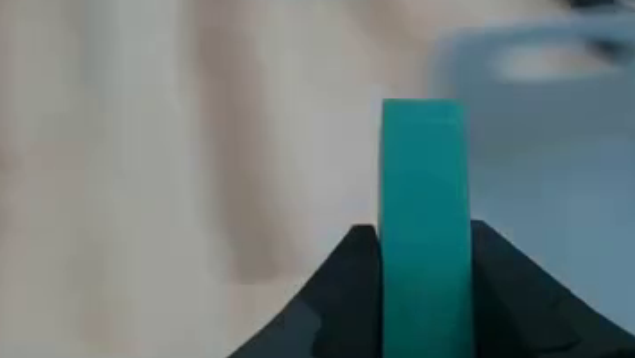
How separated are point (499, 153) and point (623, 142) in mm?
65

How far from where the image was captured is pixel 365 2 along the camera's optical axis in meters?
0.340

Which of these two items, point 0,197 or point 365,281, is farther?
point 0,197

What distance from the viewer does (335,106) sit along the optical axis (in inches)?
11.76

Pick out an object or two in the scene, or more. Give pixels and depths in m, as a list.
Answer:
- thin green block (423, 238): 0.089 m

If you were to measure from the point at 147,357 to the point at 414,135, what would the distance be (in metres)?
0.179

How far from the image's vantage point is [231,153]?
283 millimetres

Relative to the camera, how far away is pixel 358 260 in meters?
0.087

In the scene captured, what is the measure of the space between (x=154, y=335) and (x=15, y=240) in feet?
0.260

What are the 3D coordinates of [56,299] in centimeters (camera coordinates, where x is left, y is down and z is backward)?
(10.8, 5.0, -24.5)

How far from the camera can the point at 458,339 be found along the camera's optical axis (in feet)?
0.257

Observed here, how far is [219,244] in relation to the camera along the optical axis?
0.258 metres

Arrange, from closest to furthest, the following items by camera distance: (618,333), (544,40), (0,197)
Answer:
(618,333) → (544,40) → (0,197)

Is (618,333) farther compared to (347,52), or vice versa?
(347,52)

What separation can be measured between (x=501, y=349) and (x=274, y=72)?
0.853 ft

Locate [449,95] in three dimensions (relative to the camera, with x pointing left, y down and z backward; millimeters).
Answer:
(-52, -33, -222)

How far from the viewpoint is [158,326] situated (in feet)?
0.785

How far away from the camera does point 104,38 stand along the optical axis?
0.324 meters
